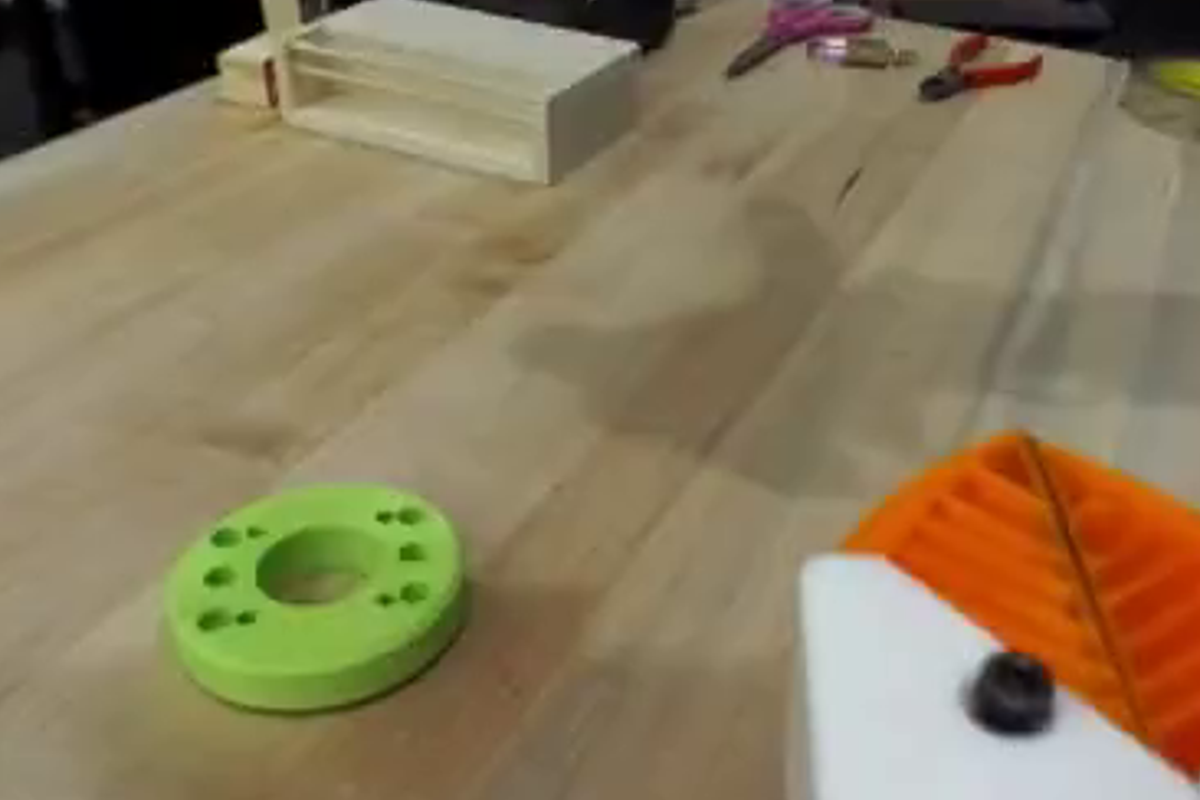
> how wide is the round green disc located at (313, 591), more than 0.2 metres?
No
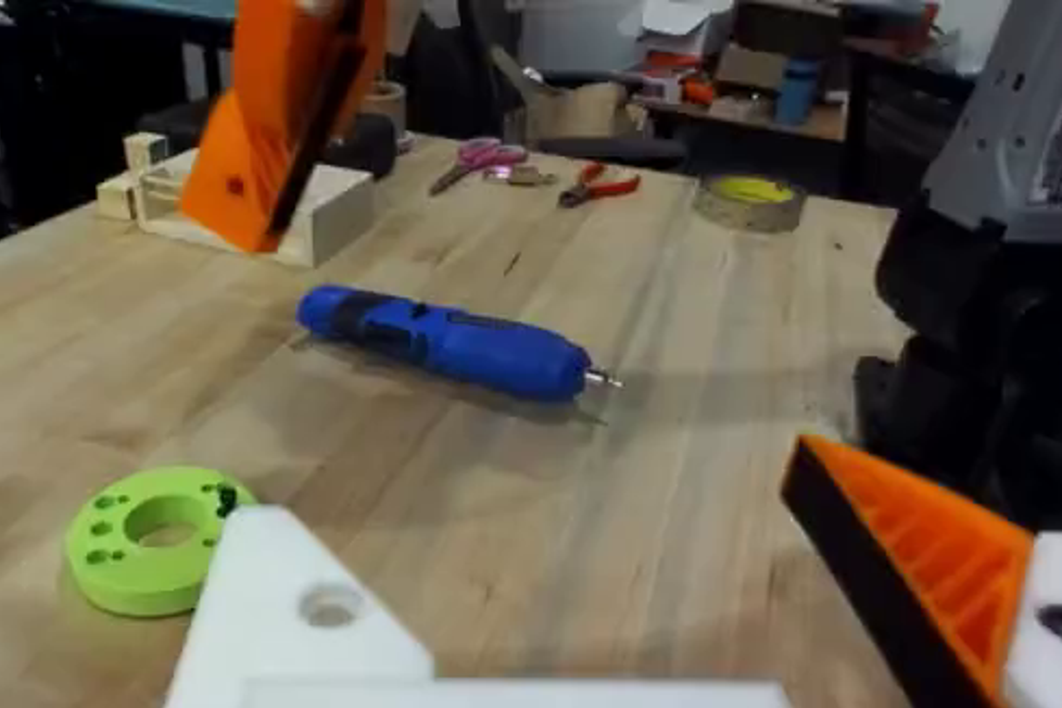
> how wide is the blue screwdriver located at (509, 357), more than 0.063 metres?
No
